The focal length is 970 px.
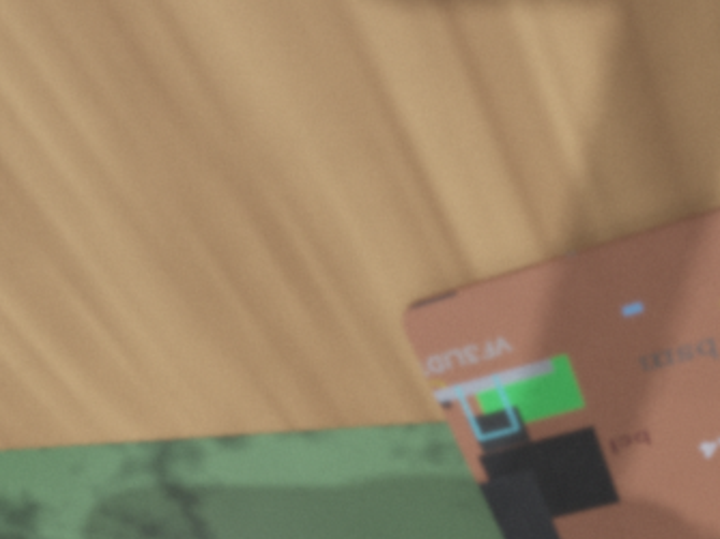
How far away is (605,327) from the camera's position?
0.115 m

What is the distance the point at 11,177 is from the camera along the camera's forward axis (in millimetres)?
111

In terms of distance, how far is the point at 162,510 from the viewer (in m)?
0.138

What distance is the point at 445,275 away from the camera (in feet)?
0.375

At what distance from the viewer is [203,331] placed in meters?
0.121

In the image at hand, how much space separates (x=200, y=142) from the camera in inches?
4.22

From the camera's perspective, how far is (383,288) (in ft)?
0.380

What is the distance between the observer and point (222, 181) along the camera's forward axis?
0.109 m
